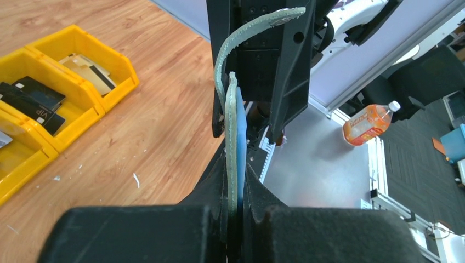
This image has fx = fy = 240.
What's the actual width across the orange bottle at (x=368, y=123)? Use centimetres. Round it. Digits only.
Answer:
10
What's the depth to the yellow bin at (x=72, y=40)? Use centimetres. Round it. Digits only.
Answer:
53
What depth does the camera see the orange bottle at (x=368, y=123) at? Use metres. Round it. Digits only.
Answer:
0.80
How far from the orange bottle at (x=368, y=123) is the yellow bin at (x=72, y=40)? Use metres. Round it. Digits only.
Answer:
0.88
